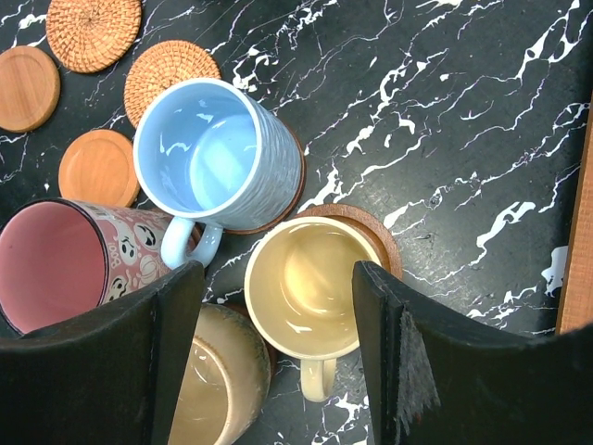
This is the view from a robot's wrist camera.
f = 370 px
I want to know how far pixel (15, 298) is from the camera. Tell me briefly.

9.0 inches from the camera.

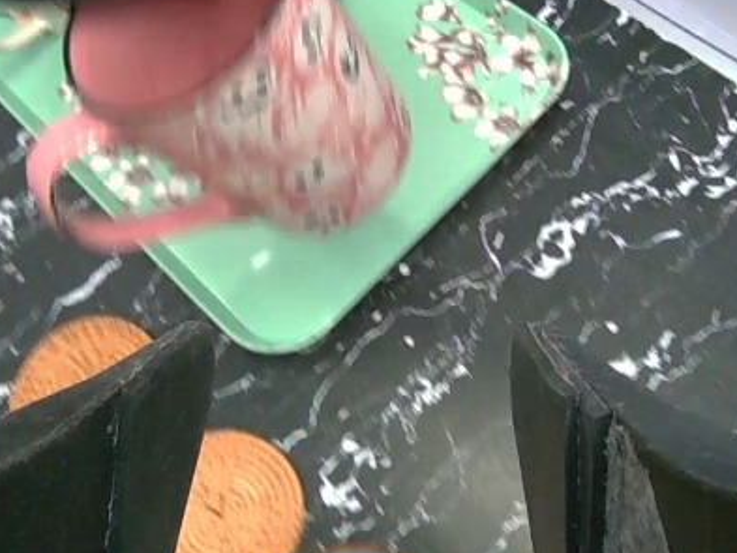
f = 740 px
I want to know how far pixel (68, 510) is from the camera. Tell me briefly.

3.2 inches from the camera.

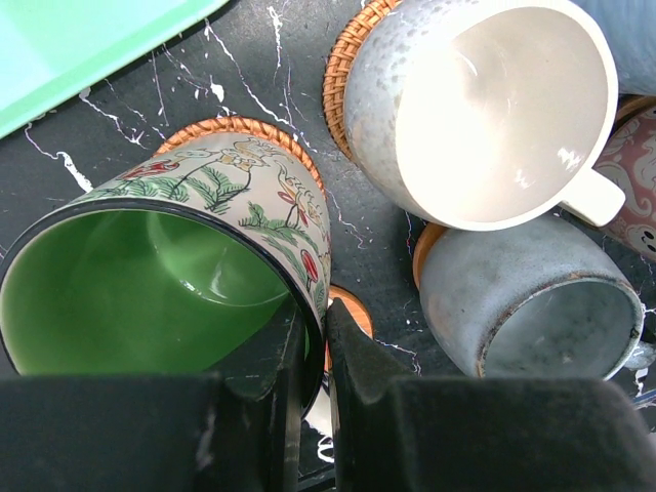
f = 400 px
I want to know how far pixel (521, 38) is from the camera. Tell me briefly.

5.8 inches from the camera.

